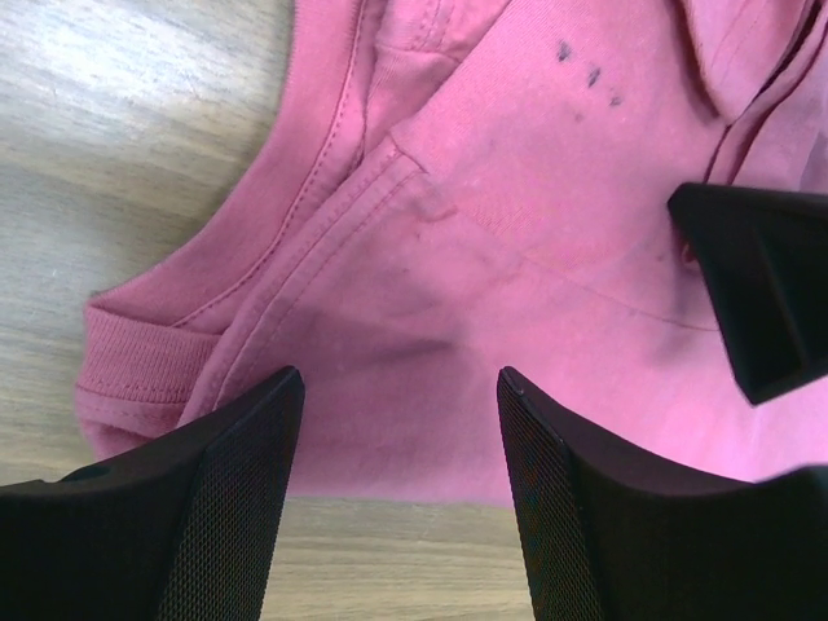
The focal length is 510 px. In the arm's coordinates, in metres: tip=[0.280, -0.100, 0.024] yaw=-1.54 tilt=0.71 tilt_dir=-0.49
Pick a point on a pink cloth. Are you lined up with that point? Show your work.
Pink cloth: pixel (496, 233)
Spot straight below the gripper: (381, 356)
Error right in the picture ≈ 0.038 m
Error up in the picture ≈ 0.038 m
Picture right, in the arm's axes = (cos(yaw), sin(yaw)) = (cos(-1.54), sin(-1.54)) = (0.031, -1.000)
Picture up, in the arm's axes = (-sin(yaw), cos(yaw)) = (1.000, 0.031)
Move = error right · picture right + error up · picture up = 0.038 · (0.031, -1.000) + 0.038 · (1.000, 0.031) = (0.039, -0.037) m
Goal = tip + move = (0.280, -0.100) + (0.039, -0.037) = (0.319, -0.137) m
Distance to move = √(0.039² + (-0.037)²) = 0.054 m
Lined up (within 0.02 m)? 0.054 ≥ 0.02, so no
